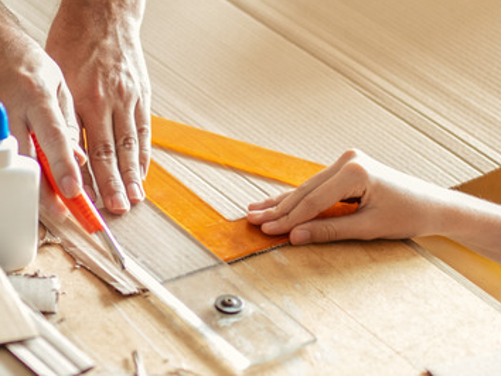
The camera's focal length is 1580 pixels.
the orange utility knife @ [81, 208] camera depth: 1.4 m
